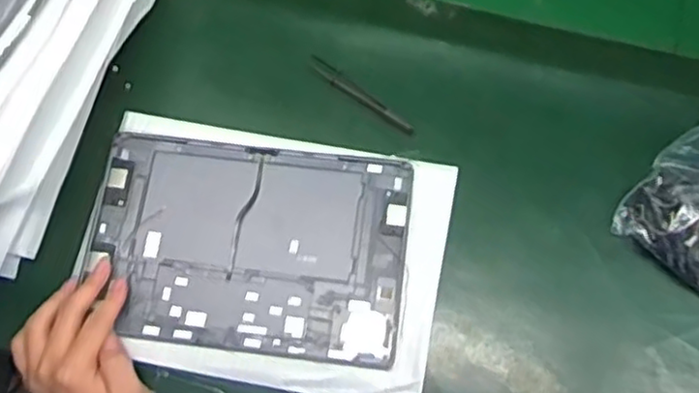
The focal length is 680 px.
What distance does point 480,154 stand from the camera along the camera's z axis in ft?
1.854

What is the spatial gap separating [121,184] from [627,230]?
0.411 m

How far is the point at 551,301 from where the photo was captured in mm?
530

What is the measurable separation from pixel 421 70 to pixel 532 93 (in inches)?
3.79

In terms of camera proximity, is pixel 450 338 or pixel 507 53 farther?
pixel 507 53

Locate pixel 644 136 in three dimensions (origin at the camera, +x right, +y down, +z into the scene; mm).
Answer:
(236, -48, 543)

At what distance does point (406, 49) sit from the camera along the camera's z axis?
1.939ft

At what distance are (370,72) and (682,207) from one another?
272 millimetres

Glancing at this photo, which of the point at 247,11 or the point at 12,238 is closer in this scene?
the point at 12,238

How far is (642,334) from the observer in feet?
1.712

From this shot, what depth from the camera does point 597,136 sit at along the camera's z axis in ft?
1.820

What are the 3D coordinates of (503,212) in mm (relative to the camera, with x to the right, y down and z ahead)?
(125, 13, 551)

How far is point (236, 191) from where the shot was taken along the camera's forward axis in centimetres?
56.0

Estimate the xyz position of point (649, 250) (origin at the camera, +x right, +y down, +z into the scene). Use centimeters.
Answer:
(23.4, 4.2, 53.0)

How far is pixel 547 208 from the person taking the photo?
0.551 meters

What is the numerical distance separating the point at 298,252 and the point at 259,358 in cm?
8.8

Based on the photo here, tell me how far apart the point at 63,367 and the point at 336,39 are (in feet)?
1.122

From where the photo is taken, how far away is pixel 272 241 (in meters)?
0.549

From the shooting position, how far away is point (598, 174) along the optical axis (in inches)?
21.70

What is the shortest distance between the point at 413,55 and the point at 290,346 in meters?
0.267
